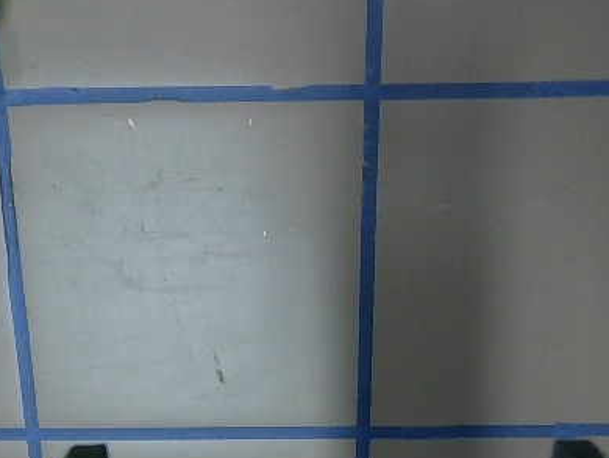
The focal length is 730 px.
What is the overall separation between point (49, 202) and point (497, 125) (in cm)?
29.3

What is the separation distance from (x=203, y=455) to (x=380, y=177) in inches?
9.20

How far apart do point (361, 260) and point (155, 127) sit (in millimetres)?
159

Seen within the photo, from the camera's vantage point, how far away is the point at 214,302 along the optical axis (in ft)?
1.613

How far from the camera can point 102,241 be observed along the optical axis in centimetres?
48.1

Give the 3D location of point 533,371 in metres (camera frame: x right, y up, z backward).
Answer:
(0.159, -0.099, -0.508)

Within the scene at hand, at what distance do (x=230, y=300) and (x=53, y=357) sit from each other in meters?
0.130

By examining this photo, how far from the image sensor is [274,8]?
17.91 inches

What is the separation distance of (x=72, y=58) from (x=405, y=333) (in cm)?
28.1

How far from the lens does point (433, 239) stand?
48.7 centimetres

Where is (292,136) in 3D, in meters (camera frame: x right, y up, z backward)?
(-0.008, 0.058, -0.471)

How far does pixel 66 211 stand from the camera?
1.563 feet

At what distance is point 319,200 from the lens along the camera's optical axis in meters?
0.480

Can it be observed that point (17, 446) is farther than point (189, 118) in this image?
Yes

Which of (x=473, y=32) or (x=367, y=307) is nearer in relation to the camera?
(x=473, y=32)

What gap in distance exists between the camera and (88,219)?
0.478m

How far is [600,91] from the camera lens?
0.470 metres

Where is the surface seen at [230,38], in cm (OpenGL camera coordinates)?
(-4.6, 11.7, -45.8)

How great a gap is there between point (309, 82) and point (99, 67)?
5.19 inches

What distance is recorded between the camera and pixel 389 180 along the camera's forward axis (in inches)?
18.82
